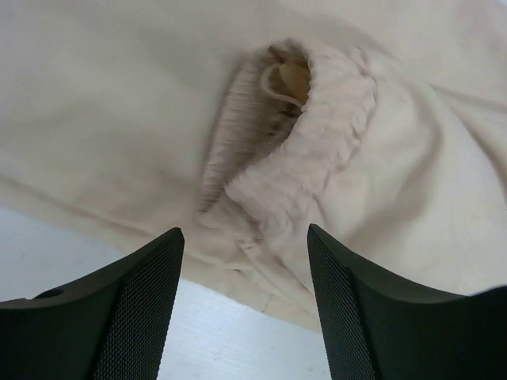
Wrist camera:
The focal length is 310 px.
Input: Please find the distance between the gathered elastic waistband at <317, 135> and the gripper's fingertips.
A) 2.5 inches
B) 5.5 inches
Output: A) 2.5 inches
